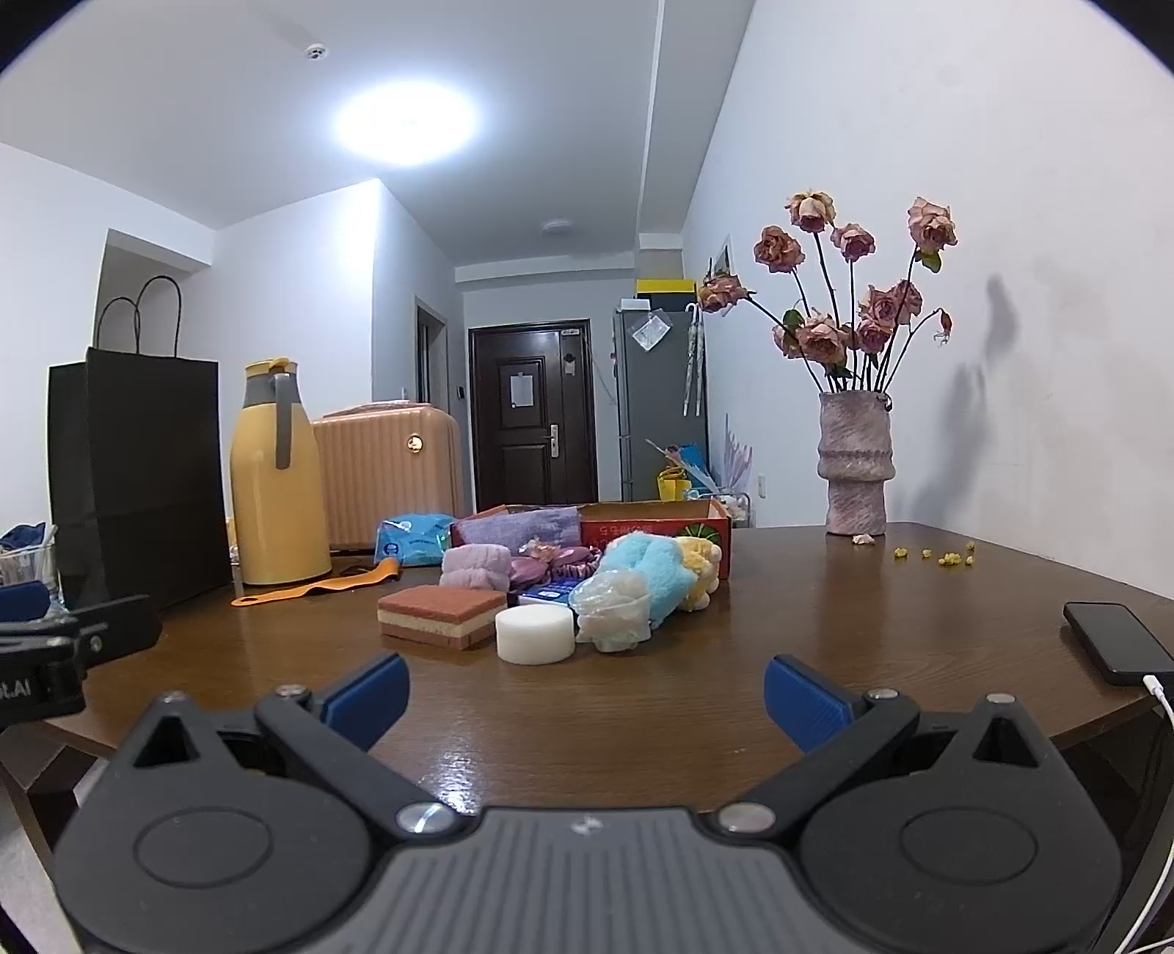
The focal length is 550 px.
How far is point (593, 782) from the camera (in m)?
0.237
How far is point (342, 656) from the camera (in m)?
0.406
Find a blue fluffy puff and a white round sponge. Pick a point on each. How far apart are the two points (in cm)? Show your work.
Blue fluffy puff: at (652, 575), depth ≈ 44.5 cm
White round sponge: at (536, 635), depth ≈ 38.6 cm
Gap across the image ≈ 9.8 cm
Depth gap = 44.5 - 38.6 = 5.9 cm
Distance = √(gap across the image² + depth gap²) = √(9.8² + 5.9²) = 11.4 cm
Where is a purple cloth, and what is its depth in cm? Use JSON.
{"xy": [517, 526], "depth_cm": 59.9}
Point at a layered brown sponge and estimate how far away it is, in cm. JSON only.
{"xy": [442, 617], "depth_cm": 42.3}
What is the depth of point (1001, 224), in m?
0.548
